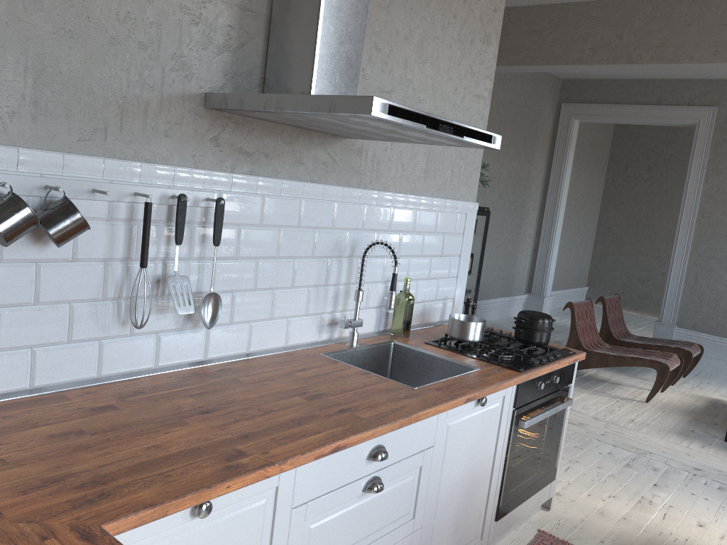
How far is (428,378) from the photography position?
273 cm

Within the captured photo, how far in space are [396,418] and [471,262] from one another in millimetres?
4548

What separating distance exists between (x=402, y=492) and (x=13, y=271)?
1.31 meters

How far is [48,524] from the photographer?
1.15 m

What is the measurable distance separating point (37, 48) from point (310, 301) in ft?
4.28

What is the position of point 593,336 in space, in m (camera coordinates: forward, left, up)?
(6.02, -1.95, -0.61)

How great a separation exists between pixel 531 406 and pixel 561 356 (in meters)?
0.34

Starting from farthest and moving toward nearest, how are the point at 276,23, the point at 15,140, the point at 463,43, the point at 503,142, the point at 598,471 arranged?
the point at 503,142 → the point at 598,471 → the point at 463,43 → the point at 276,23 → the point at 15,140

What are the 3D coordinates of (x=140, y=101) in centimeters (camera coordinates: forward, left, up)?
(188, 75, 51)

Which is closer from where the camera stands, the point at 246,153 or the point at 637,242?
the point at 246,153

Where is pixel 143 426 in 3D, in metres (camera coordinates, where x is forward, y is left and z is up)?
(1.61, 0.63, -0.39)

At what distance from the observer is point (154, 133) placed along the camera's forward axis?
76.2 inches

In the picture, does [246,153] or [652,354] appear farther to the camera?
[652,354]

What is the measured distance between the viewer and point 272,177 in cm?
234

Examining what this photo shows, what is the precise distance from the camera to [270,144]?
2.30 m

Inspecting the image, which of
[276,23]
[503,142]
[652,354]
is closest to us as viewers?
[276,23]

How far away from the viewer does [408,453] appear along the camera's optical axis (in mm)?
2026

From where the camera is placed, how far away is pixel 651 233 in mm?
10202

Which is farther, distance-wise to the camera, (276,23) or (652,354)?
(652,354)

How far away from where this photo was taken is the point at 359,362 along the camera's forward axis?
2674mm

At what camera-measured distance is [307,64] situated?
6.84 ft

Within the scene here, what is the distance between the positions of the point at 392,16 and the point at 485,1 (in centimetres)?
79

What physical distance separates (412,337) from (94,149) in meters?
1.65
